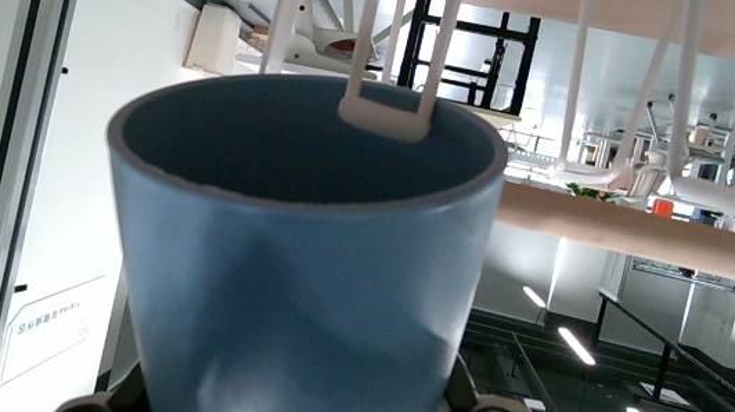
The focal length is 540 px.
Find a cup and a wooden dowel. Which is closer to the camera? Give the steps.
Cup: at (302, 271), depth ≈ 9.2 cm
Wooden dowel: at (638, 220), depth ≈ 15.0 cm
Comparison: 9.2 < 15.0
Answer: cup
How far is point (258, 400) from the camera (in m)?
0.105
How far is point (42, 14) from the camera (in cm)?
56.5
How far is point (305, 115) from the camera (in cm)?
14.8
